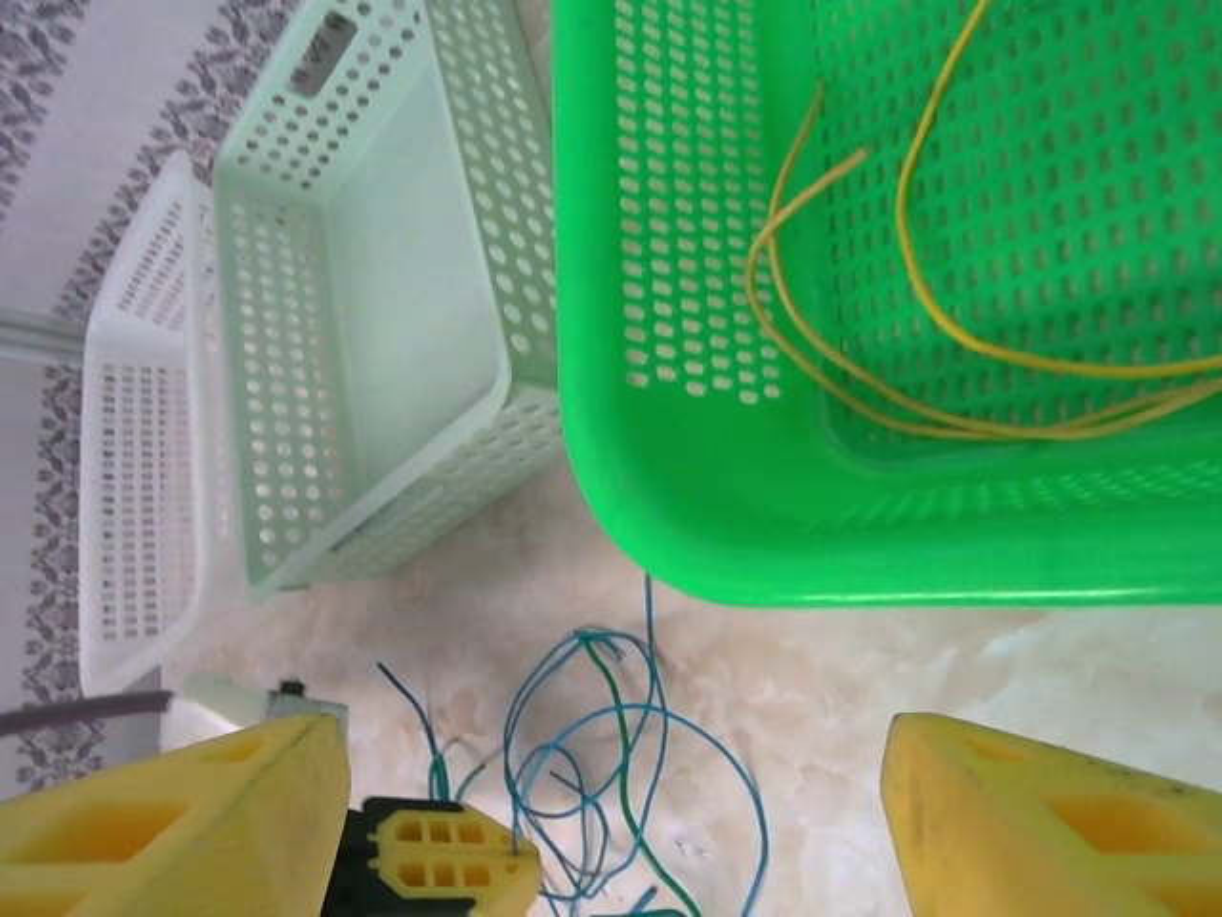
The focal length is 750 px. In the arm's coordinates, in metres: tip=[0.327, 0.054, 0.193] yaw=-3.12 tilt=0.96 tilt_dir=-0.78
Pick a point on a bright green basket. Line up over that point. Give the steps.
Bright green basket: pixel (1066, 190)
Going straight down, the gripper lands at: (1040, 662)
Offset right in the picture: about 0.023 m
Offset up in the picture: about 0.139 m
Picture right, in the arm's axes = (cos(yaw), sin(yaw)) = (cos(-3.12), sin(-3.12)) = (-1.000, -0.022)
Picture up, in the arm's axes = (-sin(yaw), cos(yaw)) = (0.022, -1.000)
Move = offset right * picture right + offset up * picture up = 0.023 * (-1.000, -0.022) + 0.139 * (0.022, -1.000) = (-0.020, -0.140) m
Goal = tip + move = (0.327, 0.054) + (-0.020, -0.140) = (0.307, -0.086) m
Distance to move = sqrt((-0.020)^2 + (-0.140)^2) = 0.141 m
Already lined up (within 0.02 m)? 0.141 >= 0.02, so no
